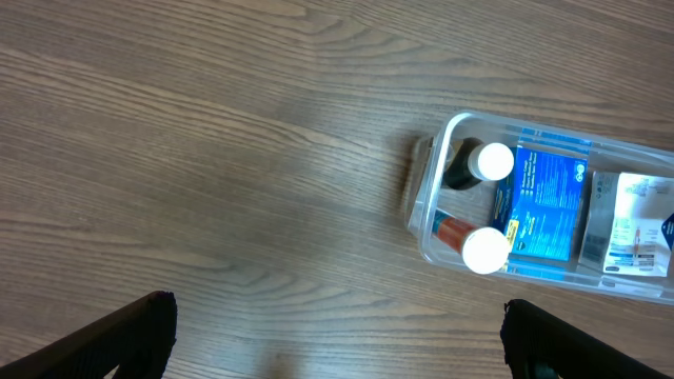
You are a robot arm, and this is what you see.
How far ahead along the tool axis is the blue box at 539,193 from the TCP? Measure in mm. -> About 245 mm.
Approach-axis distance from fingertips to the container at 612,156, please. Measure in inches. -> About 9.4 in.
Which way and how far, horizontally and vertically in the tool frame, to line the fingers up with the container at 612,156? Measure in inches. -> 10.4 in to the right / 1.6 in down.
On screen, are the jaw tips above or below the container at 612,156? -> Below.
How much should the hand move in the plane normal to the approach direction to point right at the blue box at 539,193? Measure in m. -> 0.208 m to the right / 0.085 m down.
